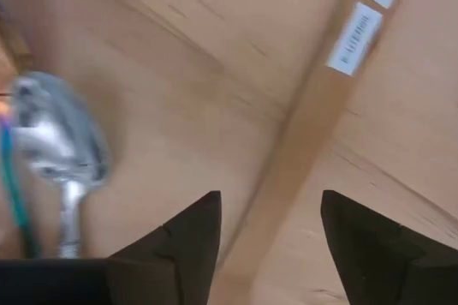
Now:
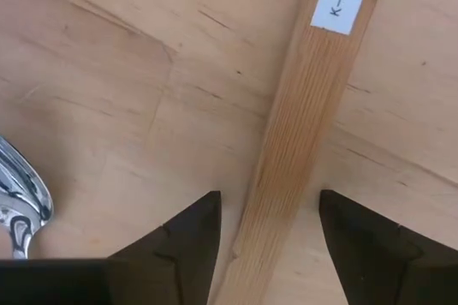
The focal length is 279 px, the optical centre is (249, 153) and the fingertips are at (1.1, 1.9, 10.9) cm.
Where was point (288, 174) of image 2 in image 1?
[294, 168]
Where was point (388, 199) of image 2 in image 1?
[363, 194]
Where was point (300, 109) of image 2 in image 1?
[310, 122]
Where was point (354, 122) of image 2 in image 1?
[346, 135]
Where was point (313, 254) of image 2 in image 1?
[306, 231]
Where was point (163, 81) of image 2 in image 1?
[211, 87]
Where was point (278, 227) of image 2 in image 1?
[281, 209]
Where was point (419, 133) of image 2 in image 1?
[388, 148]
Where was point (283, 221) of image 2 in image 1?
[286, 205]
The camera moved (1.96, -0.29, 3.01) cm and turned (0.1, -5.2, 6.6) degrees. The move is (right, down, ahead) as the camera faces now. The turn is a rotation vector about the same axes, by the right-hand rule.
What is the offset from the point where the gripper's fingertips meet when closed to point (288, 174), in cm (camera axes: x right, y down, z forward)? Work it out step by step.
Same point in image 1: (294, 168)
Lens distortion: small
Corrected for the turn = (294, 168) rotated by (-0.1, 5.2, -6.6) degrees = (322, 162)
Parallax in x = 322 - 288 = 34 px
Pixels from centre = 322 - 249 = 73 px
Depth = (focal length × move right - pixels from centre × move ahead) / parallax = (279 × 1.96 - 73 × 3.01) / 34 = (546.84 - 219.73) / 34 = 327.11 / 34 = 9.6 cm
Right of the camera = (x - centre x) × depth / focal length = (288 - 249) × 9.6 / 279 = 1.3 cm
Down from the camera = (y - centre y) × depth / focal length = (174 - 153) × 9.6 / 279 = 0.7 cm
From the fingertips = (right, down, depth) - fingertips = (1.3, 0.7, 9.6) - (1.1, 1.9, 10.9) = (0.2, -1.2, -1.3) cm
Would closing now pinch that exact spot? maybe
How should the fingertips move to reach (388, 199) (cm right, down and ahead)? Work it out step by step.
Same point in image 1: (363, 194)
Lens distortion: small
Corrected for the turn = (363, 194) rotated by (-0.1, 5.2, -6.6) degrees = (398, 181)
Parallax in y = 181 - 199 = -18 px
Pixels from centre = 181 - 153 = 28 px
Depth = (focal length × move down - pixels from centre × move ahead) / parallax = (279 × (-0.29) - 28 × 3.01) / (-18) = (-80.91 - 84.28) / (-18) = -165.19 / (-18) = 9.2 cm
Right of the camera = (x - centre x) × depth / focal length = (388 - 249) × 9.2 / 279 = 4.6 cm
Down from the camera = (y - centre y) × depth / focal length = (199 - 153) × 9.2 / 279 = 1.5 cm
From the fingertips = (right, down, depth) - fingertips = (4.6, 1.5, 9.2) - (1.1, 1.9, 10.9) = (3.5, -0.4, -1.7) cm
Would closing now pinch that exact spot? maybe
